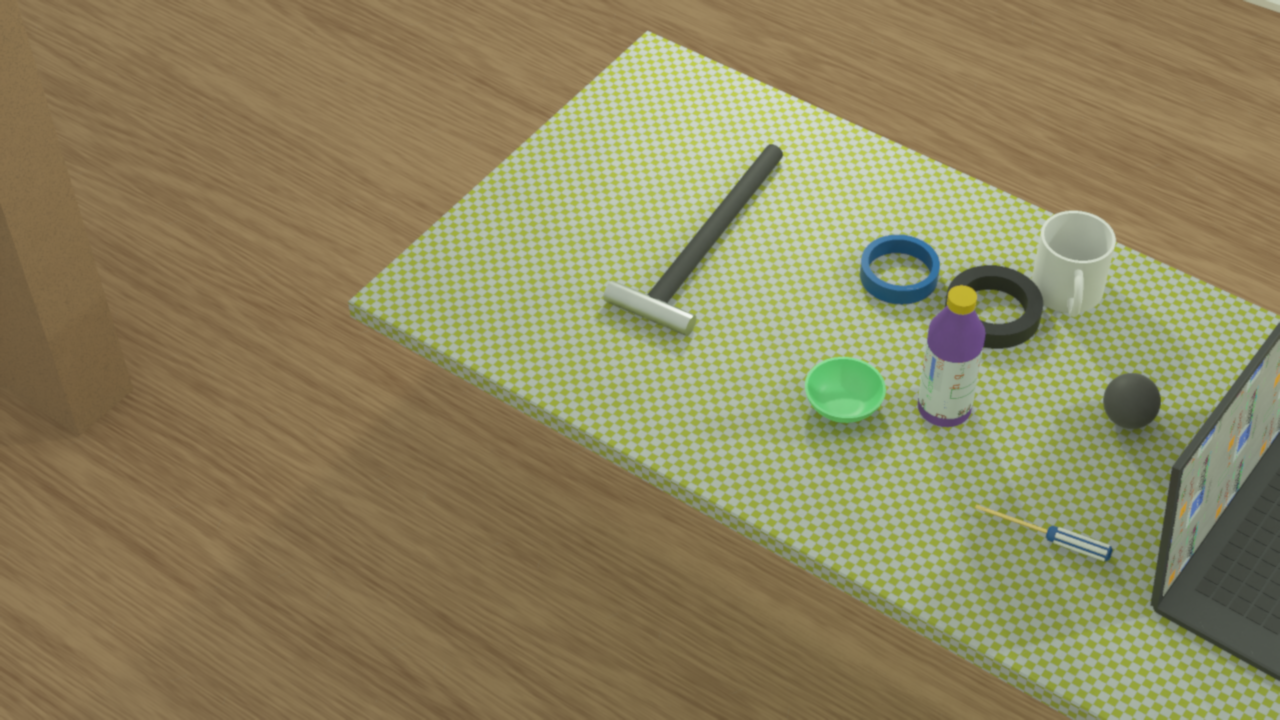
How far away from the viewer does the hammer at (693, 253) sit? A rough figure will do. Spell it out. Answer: Two hundred thirty-eight centimetres
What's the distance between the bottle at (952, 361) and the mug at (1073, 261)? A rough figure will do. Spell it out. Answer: Twenty-four centimetres
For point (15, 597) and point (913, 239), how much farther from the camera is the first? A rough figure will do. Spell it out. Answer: Forty-six centimetres
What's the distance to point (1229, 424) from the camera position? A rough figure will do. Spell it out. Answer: Two hundred centimetres
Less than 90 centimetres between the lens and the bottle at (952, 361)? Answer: No
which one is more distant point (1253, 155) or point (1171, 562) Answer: Point (1253, 155)
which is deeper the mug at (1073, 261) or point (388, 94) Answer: Point (388, 94)
